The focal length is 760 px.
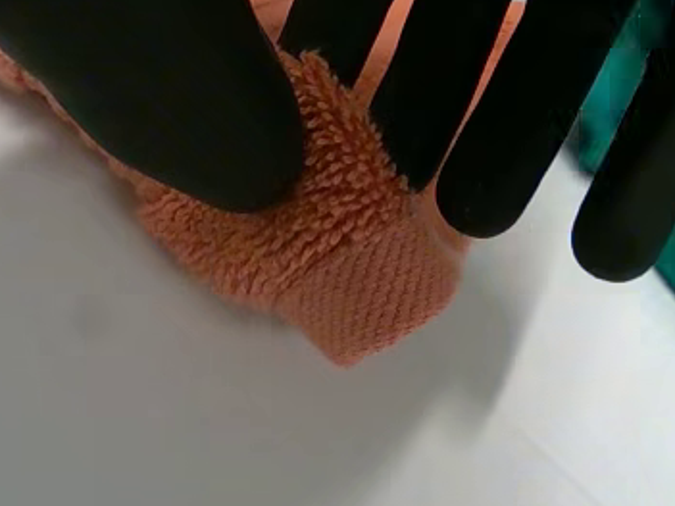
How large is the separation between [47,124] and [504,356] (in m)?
0.105

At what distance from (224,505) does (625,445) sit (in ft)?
0.336

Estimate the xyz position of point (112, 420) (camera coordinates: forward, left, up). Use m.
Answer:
(0.116, 0.034, -0.025)

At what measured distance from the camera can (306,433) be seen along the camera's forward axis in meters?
0.132

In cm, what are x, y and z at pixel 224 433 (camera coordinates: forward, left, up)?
(12.4, 1.8, -2.9)

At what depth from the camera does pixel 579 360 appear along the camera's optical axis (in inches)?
7.17

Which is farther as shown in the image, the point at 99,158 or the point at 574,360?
the point at 574,360

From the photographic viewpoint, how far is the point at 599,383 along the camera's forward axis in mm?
181

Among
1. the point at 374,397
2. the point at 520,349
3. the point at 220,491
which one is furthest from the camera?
the point at 520,349

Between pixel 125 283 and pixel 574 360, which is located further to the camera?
pixel 574 360

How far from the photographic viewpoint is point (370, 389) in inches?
5.69

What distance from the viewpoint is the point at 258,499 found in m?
0.121

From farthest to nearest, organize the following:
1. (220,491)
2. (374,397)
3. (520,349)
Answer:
(520,349), (374,397), (220,491)

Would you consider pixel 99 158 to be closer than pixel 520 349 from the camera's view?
Yes

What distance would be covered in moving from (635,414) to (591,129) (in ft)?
0.293

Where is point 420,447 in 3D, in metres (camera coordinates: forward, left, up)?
(0.143, -0.016, -0.037)

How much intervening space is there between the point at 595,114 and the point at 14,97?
6.33 inches

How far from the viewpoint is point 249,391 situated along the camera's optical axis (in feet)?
0.430

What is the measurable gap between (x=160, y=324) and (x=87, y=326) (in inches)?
0.47

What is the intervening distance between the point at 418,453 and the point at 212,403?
41 mm

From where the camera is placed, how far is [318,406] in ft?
0.447

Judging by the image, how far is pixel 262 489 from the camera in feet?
0.401

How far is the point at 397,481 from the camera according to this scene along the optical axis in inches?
5.34
